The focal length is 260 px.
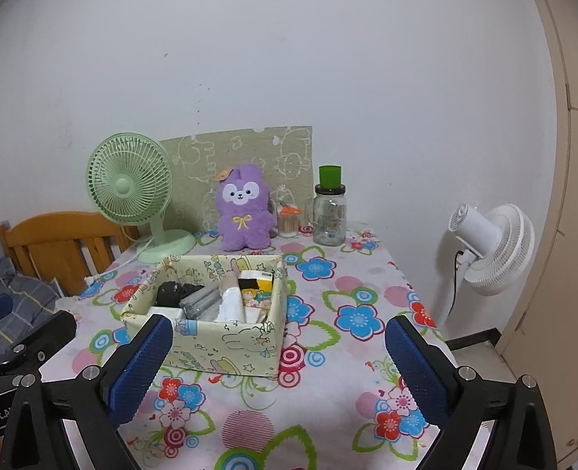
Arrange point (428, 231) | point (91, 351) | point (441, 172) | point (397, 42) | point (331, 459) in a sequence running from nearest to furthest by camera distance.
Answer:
point (331, 459) < point (91, 351) < point (397, 42) < point (441, 172) < point (428, 231)

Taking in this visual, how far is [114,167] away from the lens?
446 mm

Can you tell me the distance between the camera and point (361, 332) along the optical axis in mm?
360

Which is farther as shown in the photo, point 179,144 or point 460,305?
point 460,305

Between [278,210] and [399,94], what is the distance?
0.479 meters

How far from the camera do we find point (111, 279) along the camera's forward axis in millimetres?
510

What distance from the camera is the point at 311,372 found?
0.989 ft

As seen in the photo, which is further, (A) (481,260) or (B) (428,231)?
(B) (428,231)

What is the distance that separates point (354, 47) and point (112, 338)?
0.866 m

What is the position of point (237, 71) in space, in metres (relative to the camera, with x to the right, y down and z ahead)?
(-0.132, -0.433, 0.578)

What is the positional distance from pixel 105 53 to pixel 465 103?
1.137 metres

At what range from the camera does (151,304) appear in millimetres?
327

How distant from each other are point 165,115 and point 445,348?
826 mm

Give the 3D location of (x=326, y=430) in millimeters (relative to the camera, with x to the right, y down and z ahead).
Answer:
(44, 212, 222)

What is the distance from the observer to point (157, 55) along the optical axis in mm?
533

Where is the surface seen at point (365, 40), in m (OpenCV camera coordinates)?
(0.217, -0.536, 0.541)

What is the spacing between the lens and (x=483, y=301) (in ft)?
3.020

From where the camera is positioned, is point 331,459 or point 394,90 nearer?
point 331,459

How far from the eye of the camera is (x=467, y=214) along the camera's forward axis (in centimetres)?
58.0

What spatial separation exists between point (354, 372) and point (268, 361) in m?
0.115

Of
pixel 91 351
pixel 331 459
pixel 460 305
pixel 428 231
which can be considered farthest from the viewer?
pixel 460 305

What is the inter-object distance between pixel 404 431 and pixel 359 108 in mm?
703

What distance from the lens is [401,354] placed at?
0.092 m
